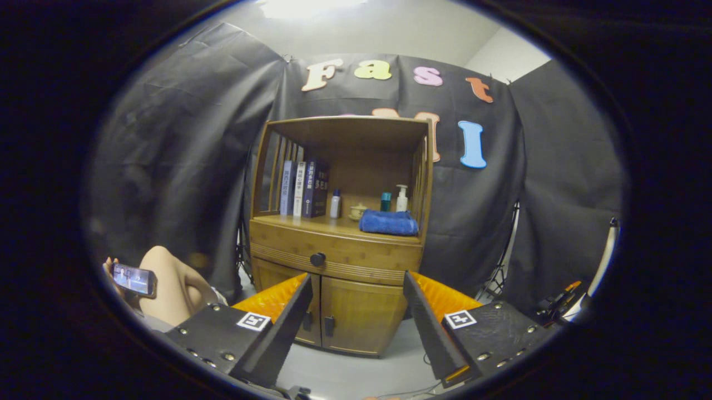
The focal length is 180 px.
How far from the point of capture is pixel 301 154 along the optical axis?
0.87 meters

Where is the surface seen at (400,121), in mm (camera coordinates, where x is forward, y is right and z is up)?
(482, 118, 295)

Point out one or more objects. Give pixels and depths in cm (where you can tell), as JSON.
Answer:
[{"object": "wooden cabinet", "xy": [339, 311], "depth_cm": 51.1}, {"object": "drawer", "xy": [334, 256], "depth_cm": 49.2}, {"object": "countertop", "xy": [334, 226]}, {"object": "folded blue towel", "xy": [389, 223], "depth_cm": 52.6}]

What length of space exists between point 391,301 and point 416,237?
0.24m

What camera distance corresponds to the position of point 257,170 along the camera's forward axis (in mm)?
530

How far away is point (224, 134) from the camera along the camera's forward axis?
63.9cm

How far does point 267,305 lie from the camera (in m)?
0.09

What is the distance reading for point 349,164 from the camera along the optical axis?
0.85 metres

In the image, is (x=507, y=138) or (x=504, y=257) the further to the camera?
(x=504, y=257)

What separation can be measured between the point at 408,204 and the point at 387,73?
0.94m

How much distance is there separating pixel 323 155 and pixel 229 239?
0.71 metres

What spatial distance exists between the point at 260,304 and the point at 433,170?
90.5 centimetres

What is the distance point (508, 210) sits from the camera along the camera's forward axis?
2.591 feet

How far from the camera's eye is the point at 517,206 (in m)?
0.83

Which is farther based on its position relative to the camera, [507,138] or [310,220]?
[507,138]

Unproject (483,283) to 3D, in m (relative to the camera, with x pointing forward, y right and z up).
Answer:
(0.894, 0.800, -0.569)

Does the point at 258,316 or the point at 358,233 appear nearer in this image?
the point at 258,316

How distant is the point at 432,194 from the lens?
2.768ft
